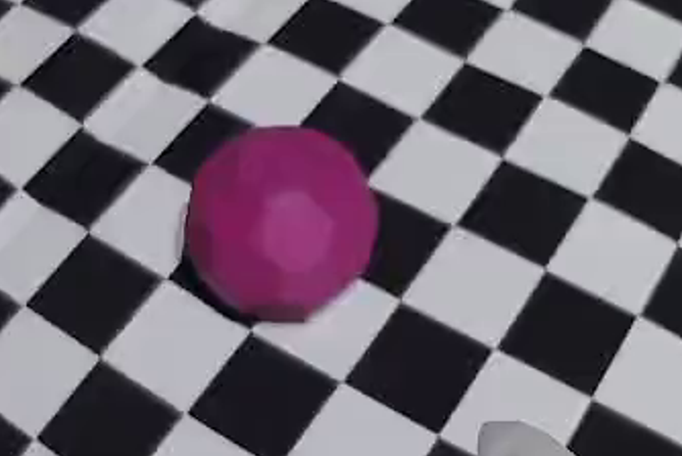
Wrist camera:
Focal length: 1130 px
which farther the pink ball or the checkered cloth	the checkered cloth
